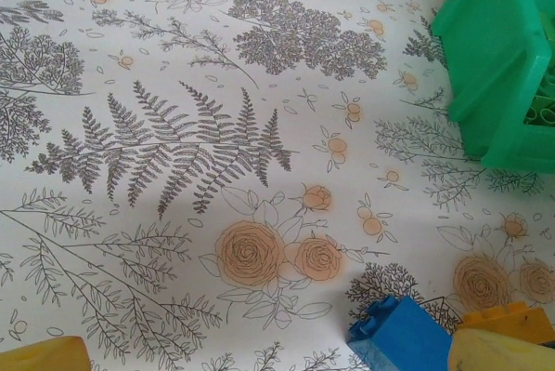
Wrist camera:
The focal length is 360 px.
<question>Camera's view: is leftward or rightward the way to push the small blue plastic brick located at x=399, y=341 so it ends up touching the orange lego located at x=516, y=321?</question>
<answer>rightward</answer>
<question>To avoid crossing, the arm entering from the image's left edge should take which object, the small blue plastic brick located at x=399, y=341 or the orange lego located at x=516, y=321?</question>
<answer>the small blue plastic brick</answer>
